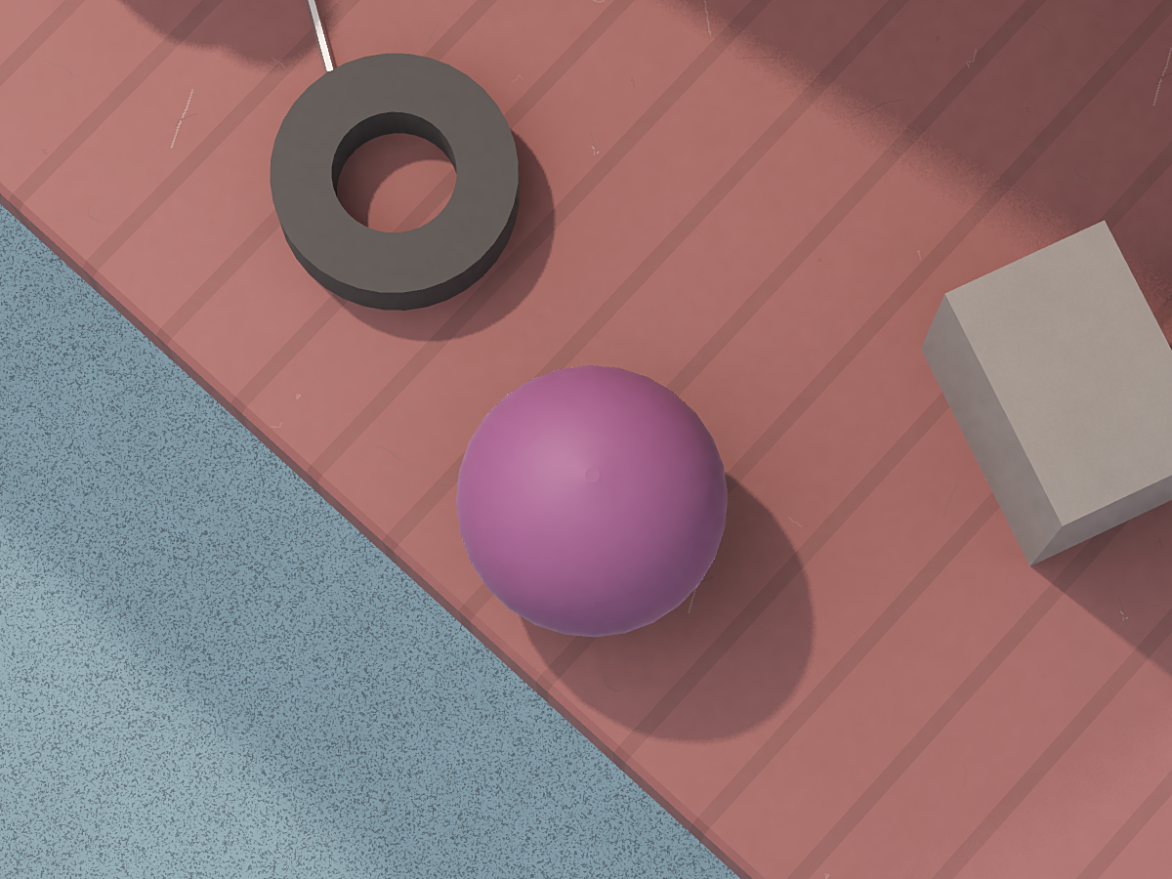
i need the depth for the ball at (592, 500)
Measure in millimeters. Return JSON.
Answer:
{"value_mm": 795}
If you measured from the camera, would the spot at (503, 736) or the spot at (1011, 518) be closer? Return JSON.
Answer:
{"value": "spot at (1011, 518)"}
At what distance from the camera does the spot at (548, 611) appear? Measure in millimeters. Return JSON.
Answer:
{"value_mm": 811}
